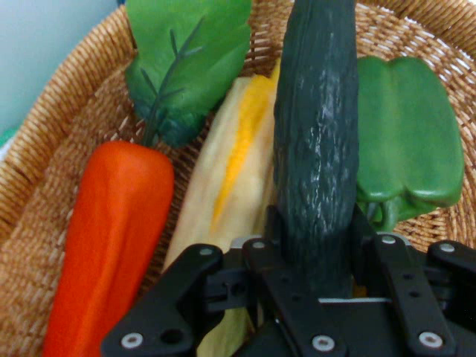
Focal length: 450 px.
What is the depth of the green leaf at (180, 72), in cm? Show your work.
Real size ≈ 5.6 cm
Opposite edges: (126, 72), (238, 73)
Apparent size = √((238 − 126)² + (73 − 72)²) = 112 px
Depth = focal length × real size / apparent size = 450 × 5.6 / 112 = 22.5 cm
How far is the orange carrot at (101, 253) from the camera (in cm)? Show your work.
Real size ≈ 4.0 cm
Opposite edges: (65, 243), (147, 266)
Apparent size = √((147 − 65)² + (266 − 243)²) = 85 px
Depth = focal length × real size / apparent size = 450 × 4.0 / 85 = 21.2 cm
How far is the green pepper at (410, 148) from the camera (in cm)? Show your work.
Real size ≈ 8.0 cm
Opposite edges: (410, 57), (410, 218)
Apparent size = 218 − 57 = 161 px
Depth = focal length × real size / apparent size = 450 × 8.0 / 161 = 22.4 cm
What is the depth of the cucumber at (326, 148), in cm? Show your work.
Real size ≈ 3.3 cm
Opposite edges: (274, 148), (358, 148)
Apparent size = 358 − 274 = 84 px
Depth = focal length × real size / apparent size = 450 × 3.3 / 84 = 17.7 cm
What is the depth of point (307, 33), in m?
0.17
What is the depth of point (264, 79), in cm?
22.9
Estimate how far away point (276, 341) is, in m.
0.10
